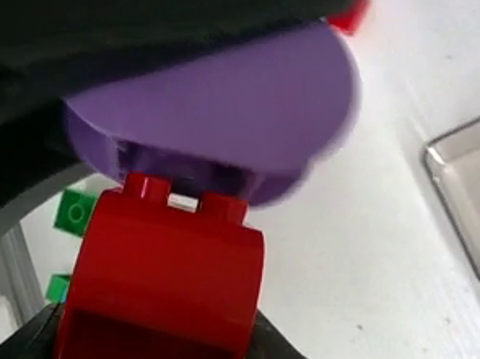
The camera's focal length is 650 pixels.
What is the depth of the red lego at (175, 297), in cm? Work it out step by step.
True size ≈ 3.2 cm
Edge pixels: (74, 272), (254, 317)
Apparent size = √((254 − 74)² + (317 − 272)²) = 186 px
Depth = focal length × true size / apparent size = 650 × 3.2 / 186 = 11.2 cm
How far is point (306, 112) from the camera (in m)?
0.131
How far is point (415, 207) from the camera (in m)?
0.368
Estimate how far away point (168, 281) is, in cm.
11.3
